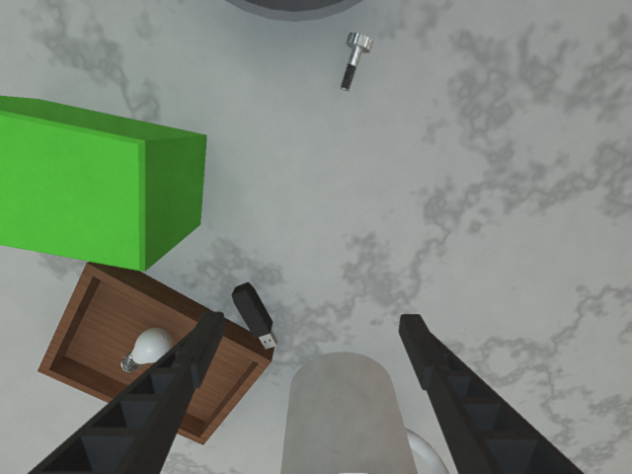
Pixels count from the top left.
How far from the camera would you say the plug at pixel (254, 314) is?
Answer:
182 mm.
Need depth of the tray at pixel (116, 329) from the camera.
Answer:
199 mm.
distance camera the block at pixel (96, 184)
Answer:
105 mm.
What's the spatial distance between the mug at pixel (349, 421) and the bulb at pixel (147, 349)?
Answer:
125 mm.
How far is the bolt at pixel (356, 47) from where the picture was taken?
Answer:
135 mm.
The tray at pixel (116, 329) and the plug at pixel (254, 314): distance?
Answer:
99 mm.
